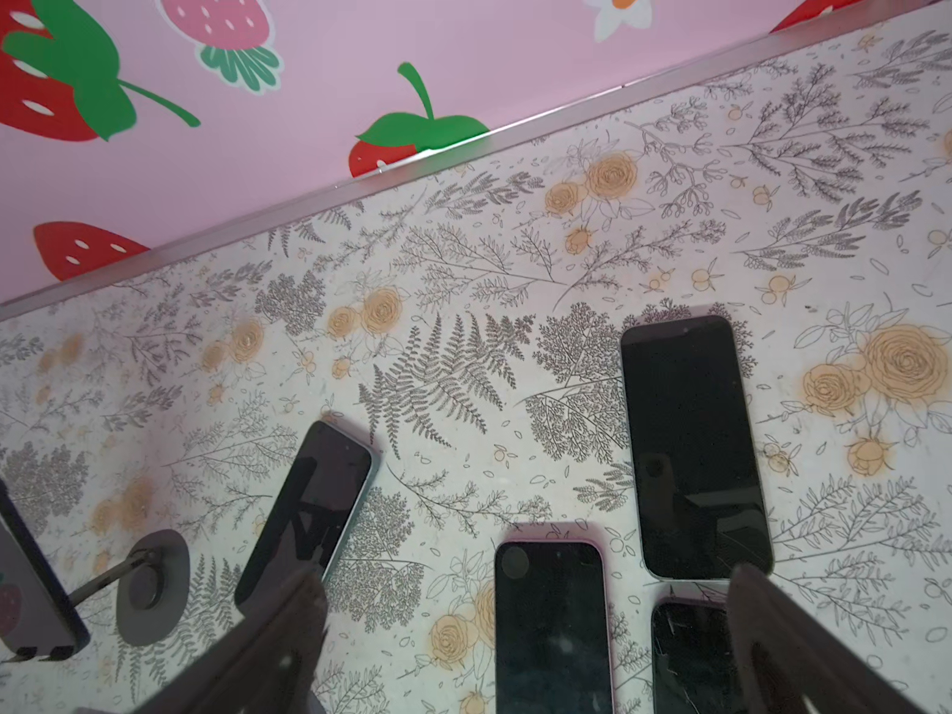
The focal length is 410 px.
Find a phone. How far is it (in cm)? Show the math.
Position in the image: (555, 694)
Opposite edges: (496, 638), (608, 637)
Apparent span = √((608 - 496)² + (638 - 637)²) = 112 px
True span ≈ 6.9 cm
Depth = focal length · true span / apparent span = 410 · 6.9 / 112 = 25.3 cm
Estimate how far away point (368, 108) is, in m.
0.360
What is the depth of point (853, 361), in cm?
24.7
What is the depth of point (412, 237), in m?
0.368
